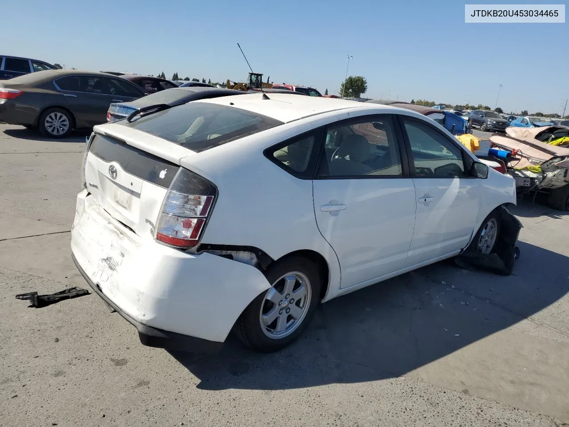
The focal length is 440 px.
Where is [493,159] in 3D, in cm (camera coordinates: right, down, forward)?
(387, -99, 820)

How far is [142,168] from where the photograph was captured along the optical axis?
2.68m

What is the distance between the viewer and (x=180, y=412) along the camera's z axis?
246 cm

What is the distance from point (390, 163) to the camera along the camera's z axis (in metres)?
3.59

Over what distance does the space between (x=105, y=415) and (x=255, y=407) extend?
0.82 m

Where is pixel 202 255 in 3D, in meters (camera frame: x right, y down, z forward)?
(-0.45, 0.23, 2.45)

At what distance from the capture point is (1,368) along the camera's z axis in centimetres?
265

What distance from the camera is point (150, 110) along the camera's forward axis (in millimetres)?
3945

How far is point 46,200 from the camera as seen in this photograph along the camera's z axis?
5.74 metres

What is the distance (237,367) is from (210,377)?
0.20m

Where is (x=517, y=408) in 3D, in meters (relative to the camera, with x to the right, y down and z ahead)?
(1.48, 1.24, 2.82)

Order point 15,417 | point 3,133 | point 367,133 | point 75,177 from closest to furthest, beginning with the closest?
1. point 15,417
2. point 367,133
3. point 75,177
4. point 3,133

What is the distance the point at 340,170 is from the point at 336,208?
0.31 m

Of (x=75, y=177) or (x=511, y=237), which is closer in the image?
(x=511, y=237)

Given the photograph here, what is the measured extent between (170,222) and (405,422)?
70.1 inches

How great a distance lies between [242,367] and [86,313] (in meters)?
1.31

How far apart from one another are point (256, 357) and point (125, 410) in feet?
2.99

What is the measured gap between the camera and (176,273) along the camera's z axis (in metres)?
2.40

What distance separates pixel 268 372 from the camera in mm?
2883

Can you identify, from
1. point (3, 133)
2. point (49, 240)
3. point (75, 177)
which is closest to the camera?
point (49, 240)

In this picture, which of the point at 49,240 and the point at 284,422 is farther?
the point at 49,240

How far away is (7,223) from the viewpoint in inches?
189

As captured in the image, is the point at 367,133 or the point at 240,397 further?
the point at 367,133
